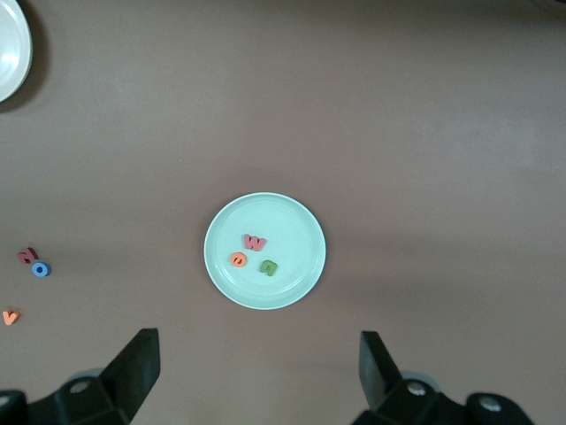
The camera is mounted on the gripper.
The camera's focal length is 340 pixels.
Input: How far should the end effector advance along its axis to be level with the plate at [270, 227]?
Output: Something like 41.2 centimetres.
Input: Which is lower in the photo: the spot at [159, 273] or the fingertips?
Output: The fingertips are lower in the photo.
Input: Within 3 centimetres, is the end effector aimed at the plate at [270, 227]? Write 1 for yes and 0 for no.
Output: 1
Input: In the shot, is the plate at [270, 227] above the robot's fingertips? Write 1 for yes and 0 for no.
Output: 1.
